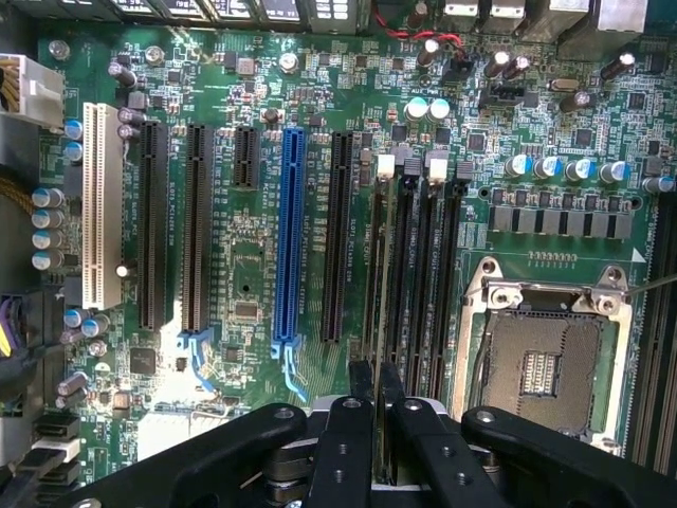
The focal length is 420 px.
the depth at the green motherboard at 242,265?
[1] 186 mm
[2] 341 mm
[1] 186 mm
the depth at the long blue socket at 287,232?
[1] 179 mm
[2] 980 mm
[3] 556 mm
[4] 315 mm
[1] 179 mm
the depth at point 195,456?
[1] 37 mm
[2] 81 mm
[2] 81 mm
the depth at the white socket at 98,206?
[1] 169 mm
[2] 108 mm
[1] 169 mm
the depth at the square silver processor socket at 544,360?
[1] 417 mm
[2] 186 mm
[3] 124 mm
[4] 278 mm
[2] 186 mm
